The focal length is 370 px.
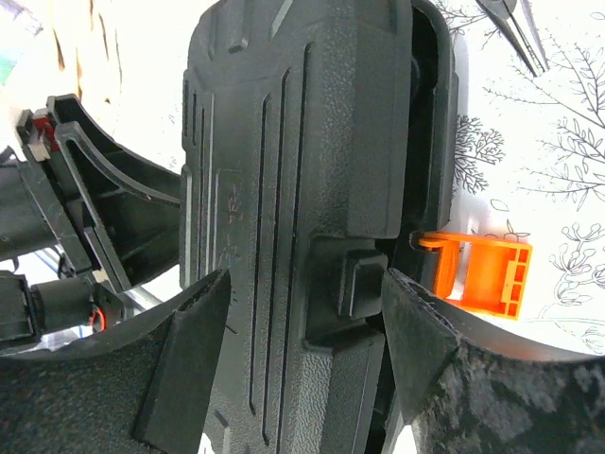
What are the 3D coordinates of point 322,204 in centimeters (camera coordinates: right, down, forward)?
(0.5, -0.8, 11.9)

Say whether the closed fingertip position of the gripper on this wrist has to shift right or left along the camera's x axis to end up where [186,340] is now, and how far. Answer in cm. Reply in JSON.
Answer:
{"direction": "left", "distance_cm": 3.0}

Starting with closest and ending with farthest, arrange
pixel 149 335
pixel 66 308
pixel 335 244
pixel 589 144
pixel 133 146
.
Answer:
pixel 149 335, pixel 335 244, pixel 589 144, pixel 133 146, pixel 66 308

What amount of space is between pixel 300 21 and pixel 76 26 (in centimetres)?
39.7

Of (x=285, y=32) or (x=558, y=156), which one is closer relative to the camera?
(x=285, y=32)

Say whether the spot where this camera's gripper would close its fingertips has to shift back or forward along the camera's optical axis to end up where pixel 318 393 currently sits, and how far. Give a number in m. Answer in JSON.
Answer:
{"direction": "back", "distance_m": 0.024}

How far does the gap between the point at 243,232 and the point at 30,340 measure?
386 mm

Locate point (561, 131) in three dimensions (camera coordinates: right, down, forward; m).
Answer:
(0.111, -0.043, 0.159)

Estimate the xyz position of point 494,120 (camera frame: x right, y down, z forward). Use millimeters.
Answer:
(90, -53, 175)

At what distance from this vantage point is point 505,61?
0.170 m

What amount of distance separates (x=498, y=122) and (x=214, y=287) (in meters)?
0.150

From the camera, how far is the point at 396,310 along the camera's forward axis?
11.8cm

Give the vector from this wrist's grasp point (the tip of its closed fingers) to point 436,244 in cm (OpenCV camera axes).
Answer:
(6.1, -1.2, 2.1)

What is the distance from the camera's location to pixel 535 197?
16.7 cm

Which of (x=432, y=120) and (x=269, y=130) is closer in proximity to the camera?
(x=269, y=130)

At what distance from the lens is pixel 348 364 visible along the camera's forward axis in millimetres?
127

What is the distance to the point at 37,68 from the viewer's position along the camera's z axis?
0.444 metres

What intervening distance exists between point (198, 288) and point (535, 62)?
0.171m

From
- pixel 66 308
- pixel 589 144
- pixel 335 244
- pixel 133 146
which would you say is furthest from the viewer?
pixel 66 308

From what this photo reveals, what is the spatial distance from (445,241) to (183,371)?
0.128m

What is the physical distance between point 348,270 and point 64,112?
0.228 metres

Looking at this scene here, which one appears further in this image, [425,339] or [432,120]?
[432,120]

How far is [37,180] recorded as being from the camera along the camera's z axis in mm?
192

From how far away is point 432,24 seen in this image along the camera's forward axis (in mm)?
157

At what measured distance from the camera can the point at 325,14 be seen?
0.113 metres

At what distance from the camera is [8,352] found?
388mm

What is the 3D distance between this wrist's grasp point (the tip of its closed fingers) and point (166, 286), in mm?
267
